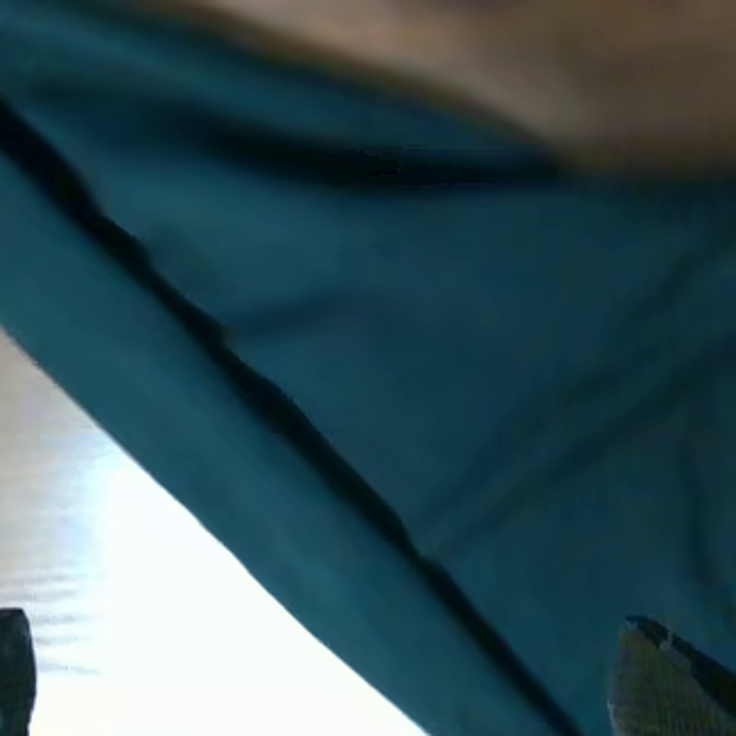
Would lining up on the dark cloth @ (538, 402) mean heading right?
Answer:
yes
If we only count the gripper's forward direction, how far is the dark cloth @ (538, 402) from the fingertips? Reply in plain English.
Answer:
To be level with the dark cloth @ (538, 402), the gripper must still advance 11.6 cm.
